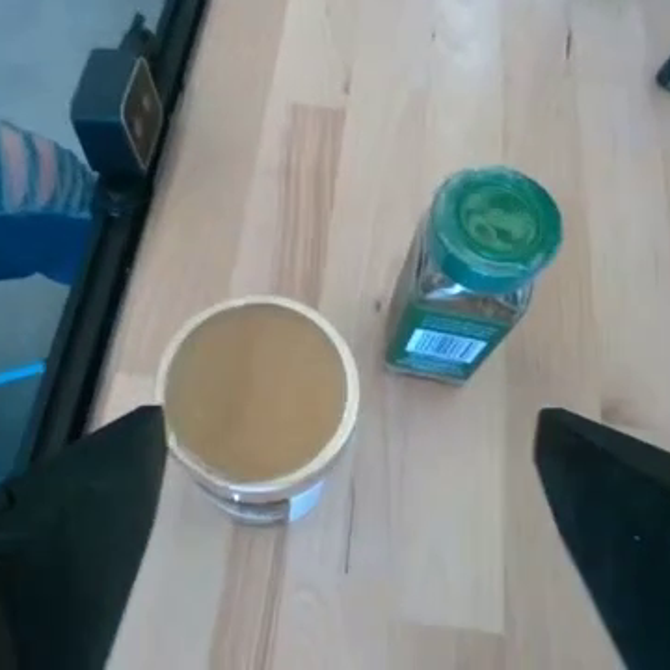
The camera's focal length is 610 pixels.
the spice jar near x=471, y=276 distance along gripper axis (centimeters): 9.7
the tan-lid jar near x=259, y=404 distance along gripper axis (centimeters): 5.8
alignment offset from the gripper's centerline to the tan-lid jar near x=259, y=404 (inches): left 0.9 and down 1.0
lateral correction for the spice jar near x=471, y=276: right
